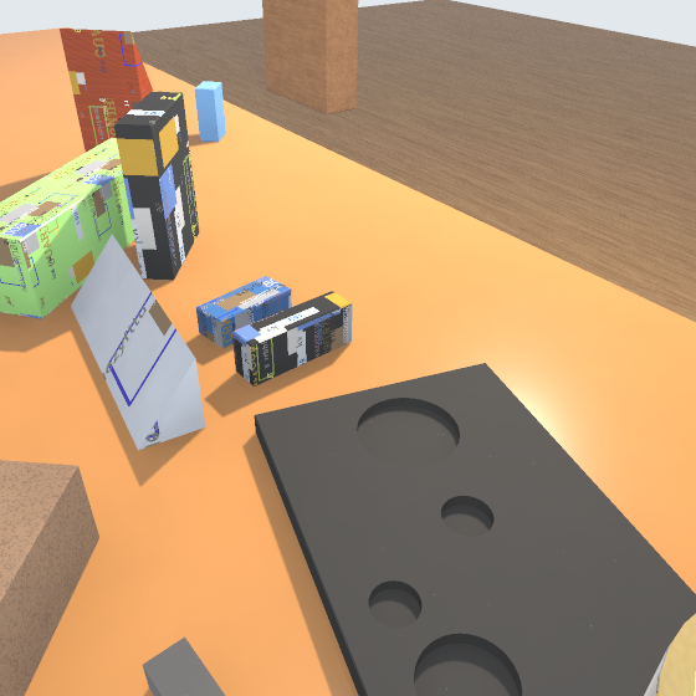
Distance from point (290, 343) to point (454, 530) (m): 0.135 metres
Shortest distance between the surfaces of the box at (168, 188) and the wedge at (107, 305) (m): 0.019 metres
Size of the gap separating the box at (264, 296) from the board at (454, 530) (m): 0.073 metres
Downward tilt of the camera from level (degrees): 35 deg
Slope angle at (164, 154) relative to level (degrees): 90 deg
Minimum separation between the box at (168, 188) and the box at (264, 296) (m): 0.063 metres
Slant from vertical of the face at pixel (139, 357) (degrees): 39 deg
